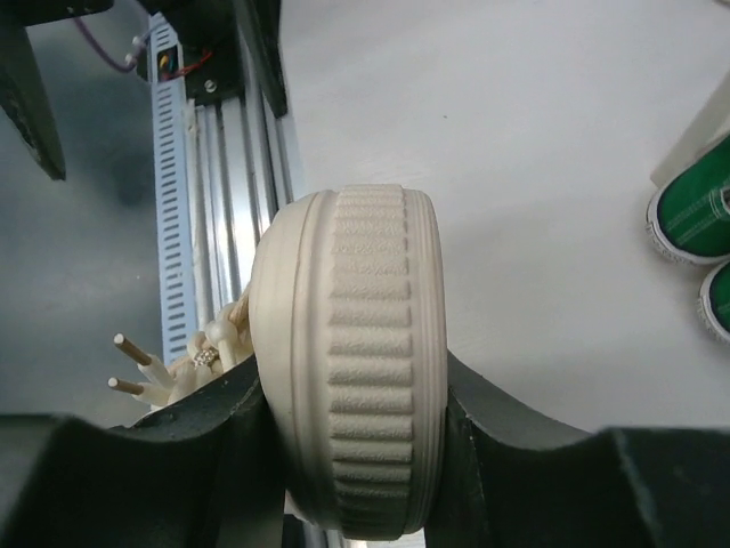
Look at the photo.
What's the camera-distance offset of point (197, 320) beyond point (478, 422)?
Answer: 362 mm
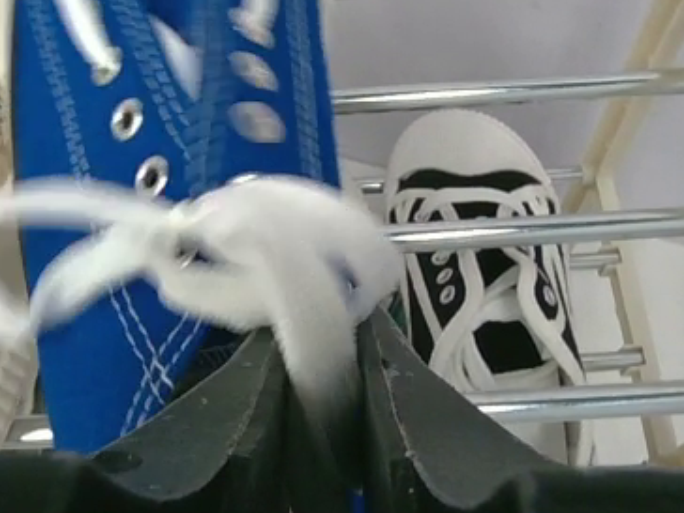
What's the camera-distance offset of point (196, 322) beyond point (513, 450)?
Answer: 61 mm
